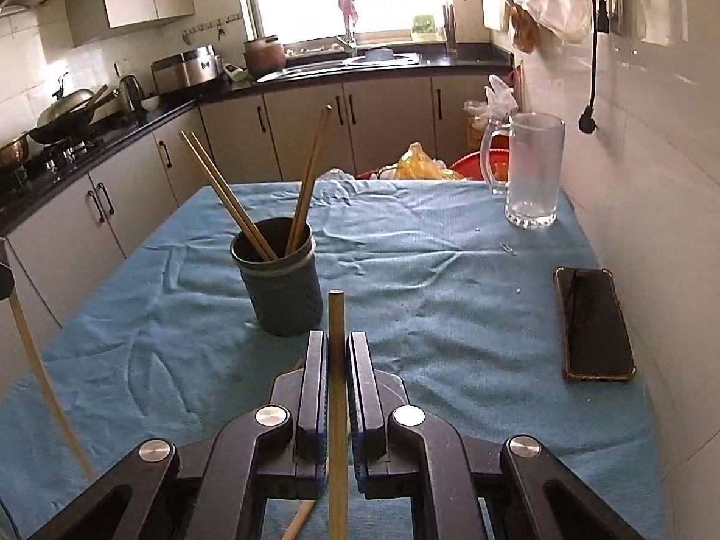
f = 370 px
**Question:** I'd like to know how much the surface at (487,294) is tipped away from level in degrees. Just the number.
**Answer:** 0

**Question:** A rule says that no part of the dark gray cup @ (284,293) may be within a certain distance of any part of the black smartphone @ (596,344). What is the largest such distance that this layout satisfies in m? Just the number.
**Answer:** 0.25

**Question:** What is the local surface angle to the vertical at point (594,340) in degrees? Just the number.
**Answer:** 86

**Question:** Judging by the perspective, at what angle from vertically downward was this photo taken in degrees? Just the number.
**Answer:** 52

